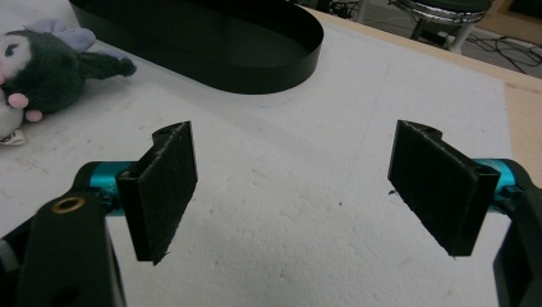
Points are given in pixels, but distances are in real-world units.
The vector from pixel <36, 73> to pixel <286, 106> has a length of 0.187 metres.
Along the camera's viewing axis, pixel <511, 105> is 0.286 metres out.
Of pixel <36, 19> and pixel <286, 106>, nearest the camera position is pixel <286, 106>.
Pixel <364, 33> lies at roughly 0.395 metres from the camera.
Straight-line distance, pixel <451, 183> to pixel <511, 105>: 0.292 metres.
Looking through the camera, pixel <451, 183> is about 0.079 metres away.
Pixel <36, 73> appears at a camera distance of 0.191 metres.
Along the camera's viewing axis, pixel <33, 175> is 0.183 metres out.
